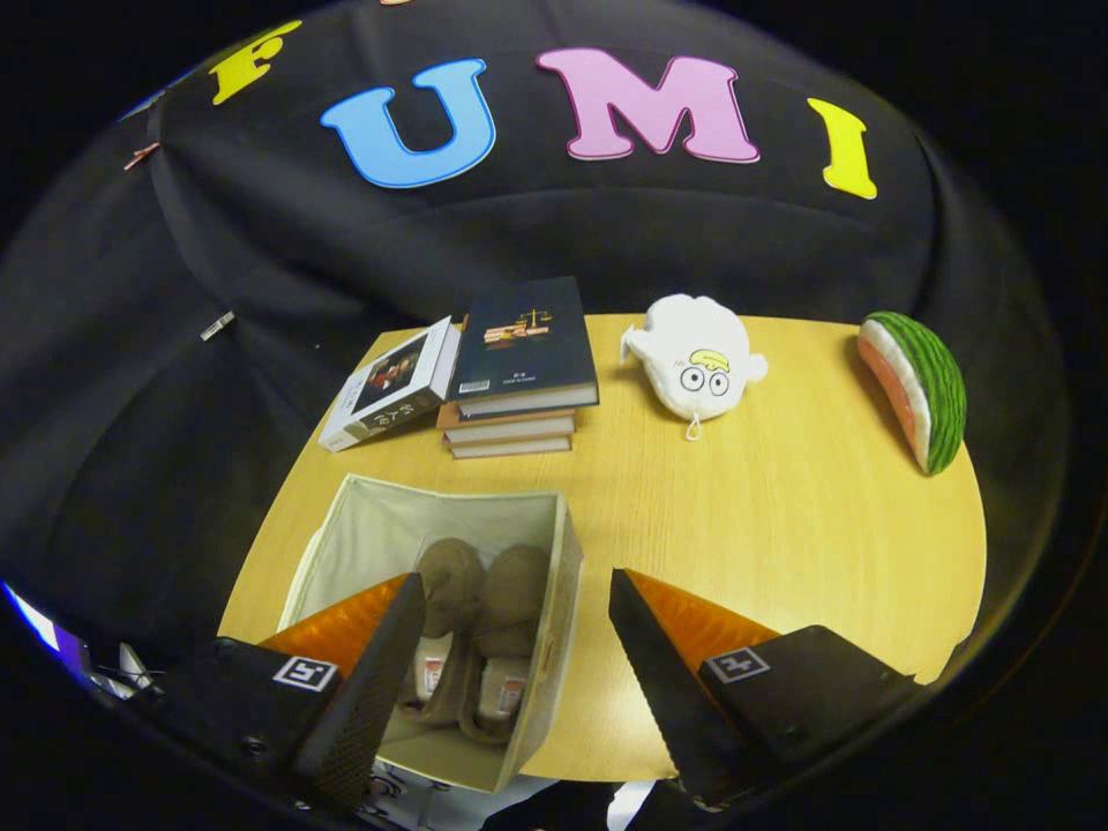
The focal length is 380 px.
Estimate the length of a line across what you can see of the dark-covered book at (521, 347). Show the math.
Actual span ≈ 16.7 cm
Edge pixels: (458, 356), (588, 339)
Span in the image = √((588 - 458)² + (356 - 339)²) = 131 px
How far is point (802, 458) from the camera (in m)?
0.379
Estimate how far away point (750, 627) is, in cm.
8.5
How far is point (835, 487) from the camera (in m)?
0.338
